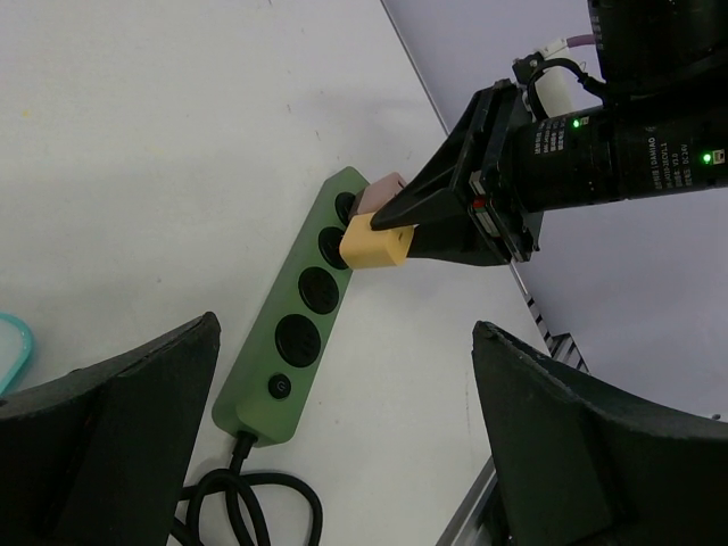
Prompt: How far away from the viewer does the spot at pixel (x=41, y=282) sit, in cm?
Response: 23.3 centimetres.

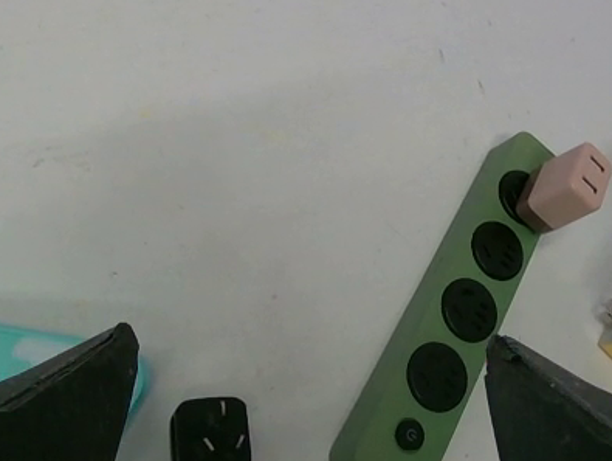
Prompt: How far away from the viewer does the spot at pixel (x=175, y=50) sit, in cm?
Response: 35.4 centimetres.

